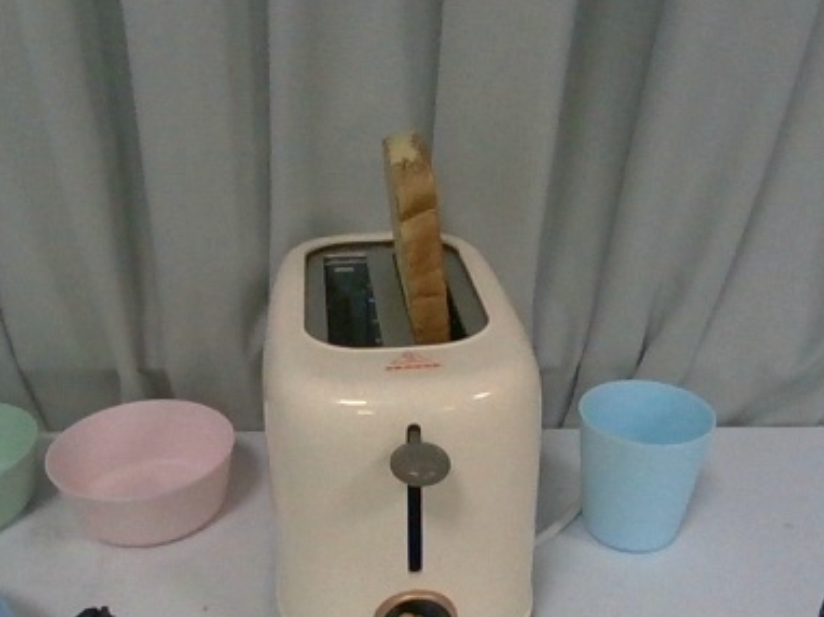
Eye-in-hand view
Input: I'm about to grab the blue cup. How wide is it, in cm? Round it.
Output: Side to side, the width of the blue cup is about 7 cm.
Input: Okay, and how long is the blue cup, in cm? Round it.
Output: At full length, the blue cup measures close to 10 cm.
